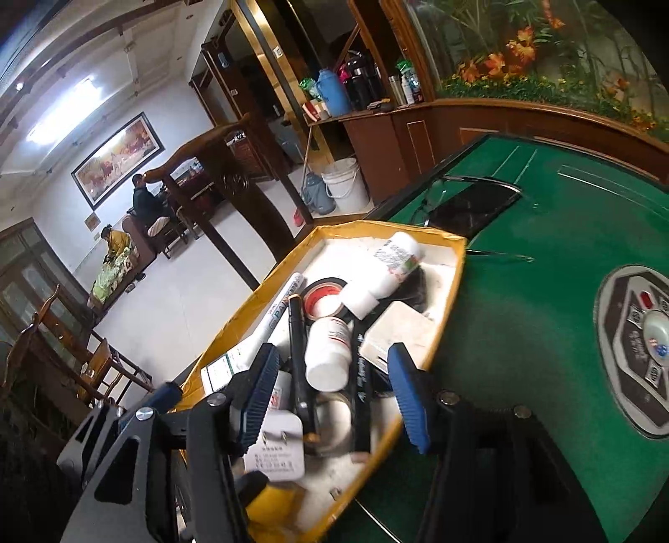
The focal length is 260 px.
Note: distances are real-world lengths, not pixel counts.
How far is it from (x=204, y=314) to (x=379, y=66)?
81.37 inches

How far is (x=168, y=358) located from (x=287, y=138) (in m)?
3.251

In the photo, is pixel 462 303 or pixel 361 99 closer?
pixel 462 303

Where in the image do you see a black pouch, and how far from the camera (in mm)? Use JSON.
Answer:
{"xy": [473, 205], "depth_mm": 297}

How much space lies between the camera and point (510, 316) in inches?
7.33

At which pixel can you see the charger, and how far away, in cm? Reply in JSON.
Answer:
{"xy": [276, 451], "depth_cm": 13.8}

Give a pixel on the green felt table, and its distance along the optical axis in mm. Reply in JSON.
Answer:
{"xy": [523, 293], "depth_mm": 194}

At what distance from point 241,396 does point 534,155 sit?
1.909 ft

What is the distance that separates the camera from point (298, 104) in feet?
5.661

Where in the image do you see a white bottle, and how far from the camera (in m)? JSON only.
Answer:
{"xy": [328, 353], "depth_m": 0.180}

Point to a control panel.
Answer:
(640, 347)

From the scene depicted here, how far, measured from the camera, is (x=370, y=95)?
4.225 feet

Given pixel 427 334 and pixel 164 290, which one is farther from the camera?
pixel 164 290

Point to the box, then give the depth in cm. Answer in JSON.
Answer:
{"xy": [437, 292], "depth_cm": 22.8}

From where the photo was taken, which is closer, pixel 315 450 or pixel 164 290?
pixel 315 450

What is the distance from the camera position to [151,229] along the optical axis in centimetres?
281.0

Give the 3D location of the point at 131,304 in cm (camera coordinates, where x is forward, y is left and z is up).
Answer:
(269.7, 274.6, -31.9)

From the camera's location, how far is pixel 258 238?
232.0cm

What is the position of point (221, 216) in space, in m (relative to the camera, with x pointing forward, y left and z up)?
(3.406, 1.628, 0.946)

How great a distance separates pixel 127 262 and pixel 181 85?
3425mm

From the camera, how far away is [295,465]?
13.8cm

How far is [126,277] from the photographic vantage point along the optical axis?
3.263 m

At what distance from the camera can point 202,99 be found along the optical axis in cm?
330.7
